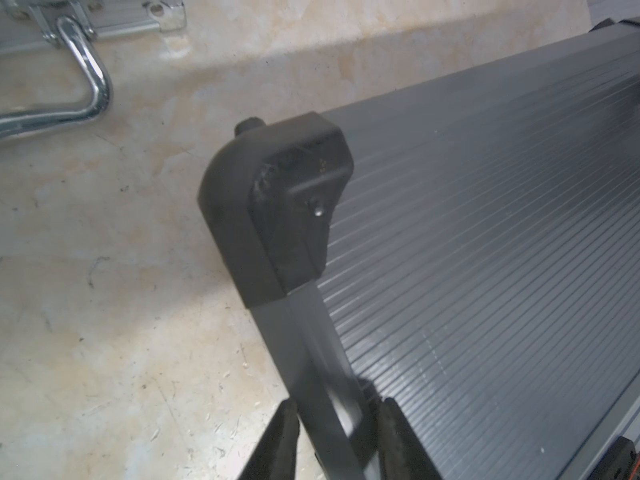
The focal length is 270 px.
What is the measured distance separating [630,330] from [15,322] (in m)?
0.333

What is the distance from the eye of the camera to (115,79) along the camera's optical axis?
146 mm

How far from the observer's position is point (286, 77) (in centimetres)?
18.2

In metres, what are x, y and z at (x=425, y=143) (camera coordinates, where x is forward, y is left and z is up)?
(0.107, -0.042, 0.036)

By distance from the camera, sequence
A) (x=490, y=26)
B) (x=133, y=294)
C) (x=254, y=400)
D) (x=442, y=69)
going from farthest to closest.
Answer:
1. (x=490, y=26)
2. (x=442, y=69)
3. (x=254, y=400)
4. (x=133, y=294)

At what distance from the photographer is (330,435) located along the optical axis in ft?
0.275

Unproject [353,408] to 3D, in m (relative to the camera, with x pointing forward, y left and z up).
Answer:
(0.083, -0.011, -0.050)

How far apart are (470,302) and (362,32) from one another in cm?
19.8

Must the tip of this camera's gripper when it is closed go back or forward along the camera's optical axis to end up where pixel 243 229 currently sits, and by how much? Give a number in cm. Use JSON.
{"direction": "back", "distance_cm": 1.7}

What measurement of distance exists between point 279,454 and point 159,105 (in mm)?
169

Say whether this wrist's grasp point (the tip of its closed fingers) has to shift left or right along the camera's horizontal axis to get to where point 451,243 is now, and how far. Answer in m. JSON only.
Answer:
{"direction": "right", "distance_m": 0.053}

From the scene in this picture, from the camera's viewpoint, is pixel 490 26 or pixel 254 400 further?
pixel 490 26

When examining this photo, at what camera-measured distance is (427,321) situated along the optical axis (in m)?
0.100

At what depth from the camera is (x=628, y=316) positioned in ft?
0.516

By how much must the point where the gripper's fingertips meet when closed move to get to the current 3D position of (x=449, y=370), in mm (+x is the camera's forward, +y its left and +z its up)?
(6, -48, 6)

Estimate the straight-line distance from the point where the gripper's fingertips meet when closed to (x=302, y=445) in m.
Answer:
0.111

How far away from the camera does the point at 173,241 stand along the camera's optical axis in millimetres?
154

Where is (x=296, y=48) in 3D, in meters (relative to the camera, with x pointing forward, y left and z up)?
(0.185, 0.016, 0.122)

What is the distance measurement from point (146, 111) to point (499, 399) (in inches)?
8.65

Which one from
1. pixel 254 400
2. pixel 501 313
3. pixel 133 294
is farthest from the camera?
pixel 254 400

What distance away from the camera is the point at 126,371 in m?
0.144

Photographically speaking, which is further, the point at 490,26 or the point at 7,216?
the point at 490,26

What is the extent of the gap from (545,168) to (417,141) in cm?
8.4

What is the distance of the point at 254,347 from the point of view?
168 millimetres

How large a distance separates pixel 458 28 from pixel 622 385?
0.280 meters

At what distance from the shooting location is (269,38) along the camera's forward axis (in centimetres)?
17.9
